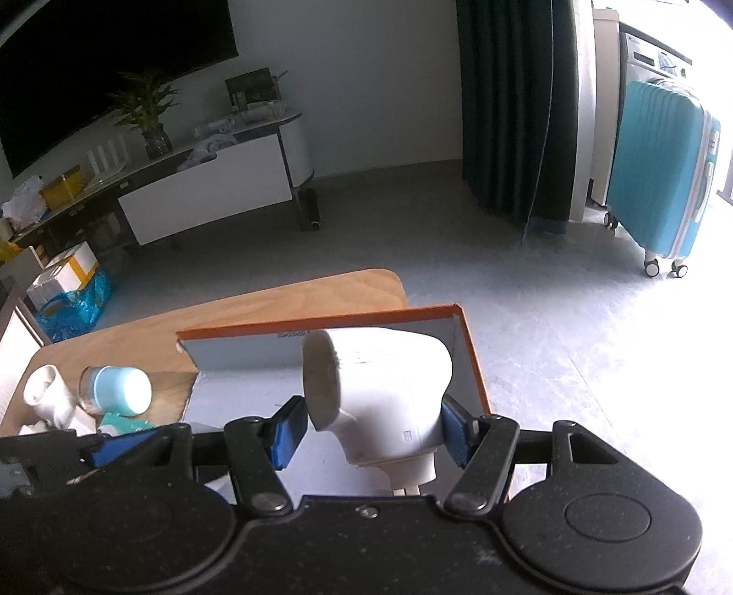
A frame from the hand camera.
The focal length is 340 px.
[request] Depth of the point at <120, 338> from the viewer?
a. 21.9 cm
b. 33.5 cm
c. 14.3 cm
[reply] b. 33.5 cm
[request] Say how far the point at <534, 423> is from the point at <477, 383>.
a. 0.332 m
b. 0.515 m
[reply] b. 0.515 m
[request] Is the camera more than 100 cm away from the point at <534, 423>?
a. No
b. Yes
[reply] a. No
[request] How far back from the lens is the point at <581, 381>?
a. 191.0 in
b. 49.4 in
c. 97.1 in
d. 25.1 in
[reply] d. 25.1 in
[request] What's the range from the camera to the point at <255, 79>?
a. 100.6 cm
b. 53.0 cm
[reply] a. 100.6 cm
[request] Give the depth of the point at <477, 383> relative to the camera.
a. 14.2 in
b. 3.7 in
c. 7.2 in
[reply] c. 7.2 in
